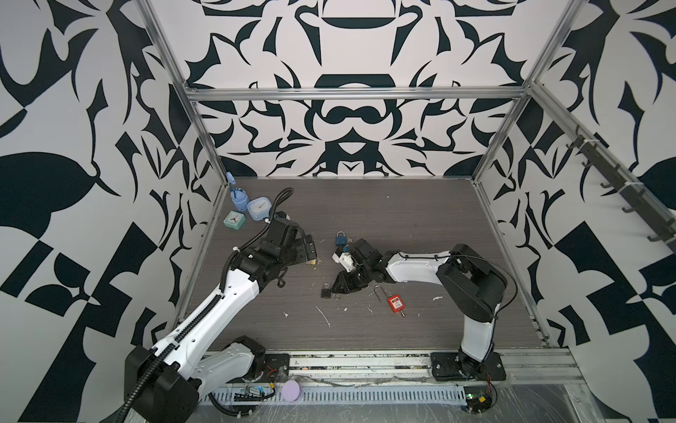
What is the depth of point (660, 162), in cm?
56.9
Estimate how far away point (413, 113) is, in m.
1.044
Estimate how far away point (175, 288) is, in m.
0.927
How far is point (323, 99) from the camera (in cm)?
100.6
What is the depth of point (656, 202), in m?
0.563
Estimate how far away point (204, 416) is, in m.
0.688
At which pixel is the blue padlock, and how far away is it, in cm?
(340, 241), 101.7 cm
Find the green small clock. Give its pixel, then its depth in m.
(234, 219), 1.057 m
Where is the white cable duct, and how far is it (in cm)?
(211, 396), 70.6 cm
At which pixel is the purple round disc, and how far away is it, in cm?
(291, 391), 64.3 cm
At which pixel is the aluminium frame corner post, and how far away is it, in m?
(147, 8), 0.751 m
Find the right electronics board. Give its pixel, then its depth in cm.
(478, 400), 71.4 cm
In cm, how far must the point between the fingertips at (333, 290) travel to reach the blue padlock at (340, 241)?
19.5
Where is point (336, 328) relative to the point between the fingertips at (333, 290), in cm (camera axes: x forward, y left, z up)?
-6.3, -0.9, -9.9
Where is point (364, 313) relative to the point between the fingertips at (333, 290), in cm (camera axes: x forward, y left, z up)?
-3.0, -9.8, -6.6
